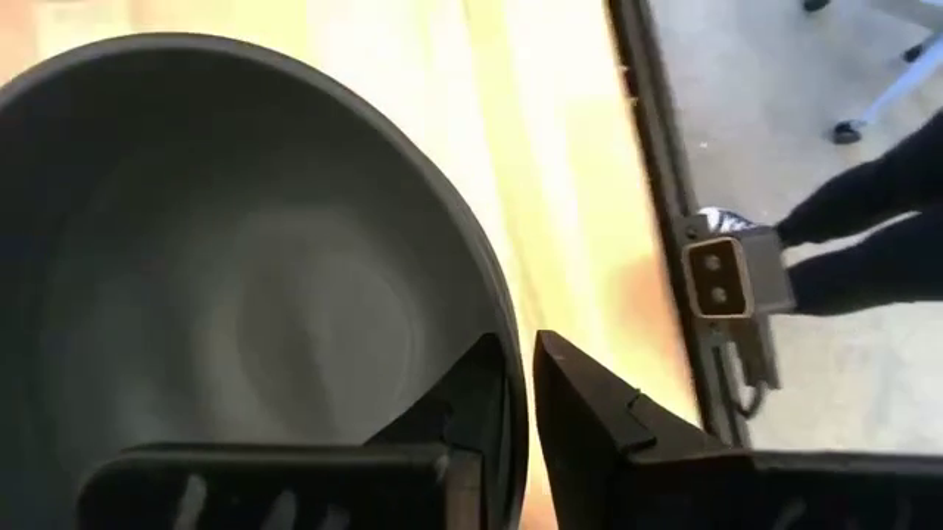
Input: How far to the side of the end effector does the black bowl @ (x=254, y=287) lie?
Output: My estimate is 8 centimeters left.
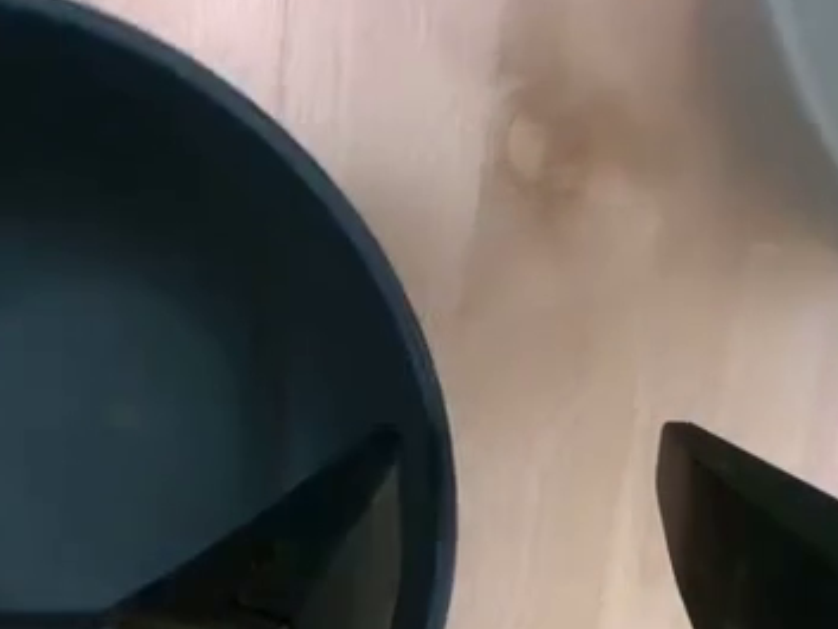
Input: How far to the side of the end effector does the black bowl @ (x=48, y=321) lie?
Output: My estimate is 10 centimeters left.
